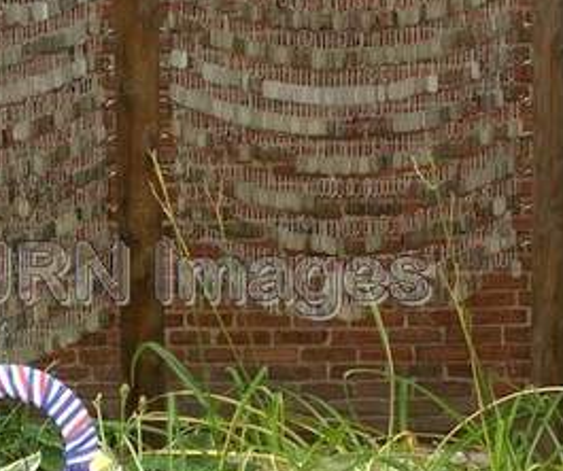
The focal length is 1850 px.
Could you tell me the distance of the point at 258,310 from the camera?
6987mm

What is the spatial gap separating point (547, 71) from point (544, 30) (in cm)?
11

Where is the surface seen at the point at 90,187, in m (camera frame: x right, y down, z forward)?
(-0.58, -0.15, 5.62)

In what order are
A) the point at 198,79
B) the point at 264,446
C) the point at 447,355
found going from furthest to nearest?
the point at 447,355 > the point at 198,79 > the point at 264,446

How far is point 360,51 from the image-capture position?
5763 millimetres

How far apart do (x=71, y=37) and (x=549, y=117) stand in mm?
1446

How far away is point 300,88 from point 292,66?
18 cm

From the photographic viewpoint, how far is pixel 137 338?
5213 millimetres

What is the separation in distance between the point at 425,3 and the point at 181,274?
44.4 inches

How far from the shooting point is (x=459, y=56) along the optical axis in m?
5.69

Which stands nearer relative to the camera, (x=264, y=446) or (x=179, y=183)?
(x=264, y=446)

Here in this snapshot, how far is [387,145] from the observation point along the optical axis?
5847mm

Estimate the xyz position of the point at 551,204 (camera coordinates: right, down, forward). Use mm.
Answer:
(755, -86, 5228)

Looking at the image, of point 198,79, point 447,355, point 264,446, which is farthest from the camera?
point 447,355

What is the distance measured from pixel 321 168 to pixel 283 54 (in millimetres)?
378

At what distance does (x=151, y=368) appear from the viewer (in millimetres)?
5193

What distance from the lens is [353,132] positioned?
5.84 m

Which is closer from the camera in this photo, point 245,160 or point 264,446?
point 264,446

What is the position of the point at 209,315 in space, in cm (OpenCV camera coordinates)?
(-27, 30, 703)

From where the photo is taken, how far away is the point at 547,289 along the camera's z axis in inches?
206

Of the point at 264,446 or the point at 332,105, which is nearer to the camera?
the point at 264,446

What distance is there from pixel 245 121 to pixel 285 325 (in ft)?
5.10

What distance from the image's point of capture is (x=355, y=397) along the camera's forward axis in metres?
7.13
